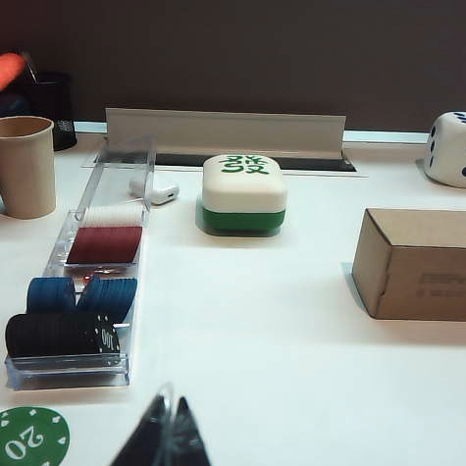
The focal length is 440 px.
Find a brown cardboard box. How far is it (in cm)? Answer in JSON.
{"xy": [427, 265], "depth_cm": 33.1}
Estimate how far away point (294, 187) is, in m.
0.576
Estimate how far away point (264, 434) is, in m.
0.263
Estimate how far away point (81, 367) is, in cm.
28.1
